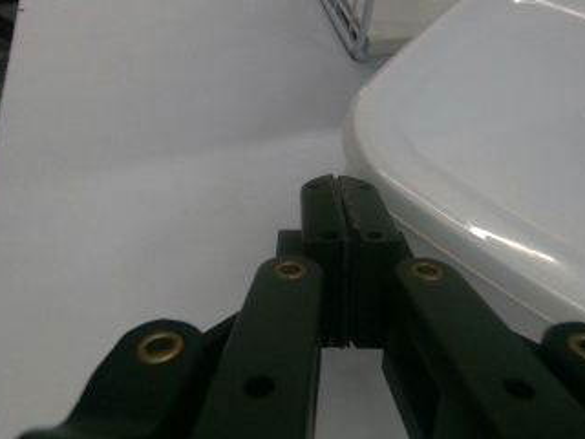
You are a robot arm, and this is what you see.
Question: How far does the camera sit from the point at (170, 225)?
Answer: Roughly 156 mm from the viewpoint.

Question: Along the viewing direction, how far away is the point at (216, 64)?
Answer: 208 mm or so.

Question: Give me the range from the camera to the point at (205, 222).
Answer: It's about 158 mm away.

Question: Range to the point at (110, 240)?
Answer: 152 mm, roughly.

